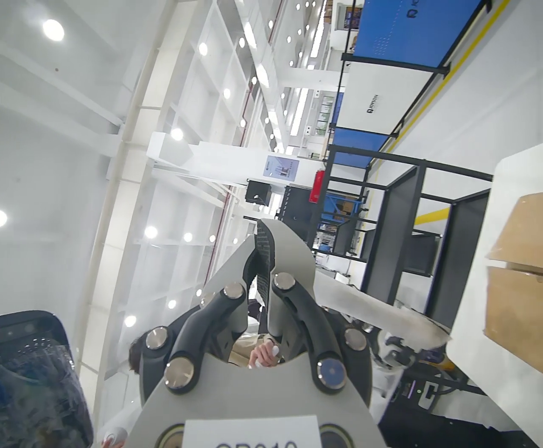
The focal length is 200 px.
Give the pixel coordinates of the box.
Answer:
[514, 276]

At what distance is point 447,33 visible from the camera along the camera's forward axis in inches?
56.14

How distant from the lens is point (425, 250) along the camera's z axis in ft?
4.929

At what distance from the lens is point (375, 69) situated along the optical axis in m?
1.990

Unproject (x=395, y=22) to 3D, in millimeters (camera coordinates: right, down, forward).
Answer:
(1035, -1611, 1495)

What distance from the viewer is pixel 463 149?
4.659ft

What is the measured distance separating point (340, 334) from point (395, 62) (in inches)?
103.34

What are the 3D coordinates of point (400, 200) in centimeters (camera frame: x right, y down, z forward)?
(56.9, -8.9, 86.1)

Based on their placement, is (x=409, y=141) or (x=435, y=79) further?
(x=409, y=141)

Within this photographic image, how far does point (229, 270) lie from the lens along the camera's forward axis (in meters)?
0.097

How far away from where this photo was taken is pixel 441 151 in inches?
66.72

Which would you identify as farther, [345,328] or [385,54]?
[385,54]

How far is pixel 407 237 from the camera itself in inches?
29.17

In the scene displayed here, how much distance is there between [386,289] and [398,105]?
2.503 meters

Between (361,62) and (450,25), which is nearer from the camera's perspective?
(450,25)

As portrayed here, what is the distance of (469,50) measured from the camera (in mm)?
1465

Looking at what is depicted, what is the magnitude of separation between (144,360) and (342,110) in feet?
10.569

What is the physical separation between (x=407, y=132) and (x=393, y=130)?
0.277 meters
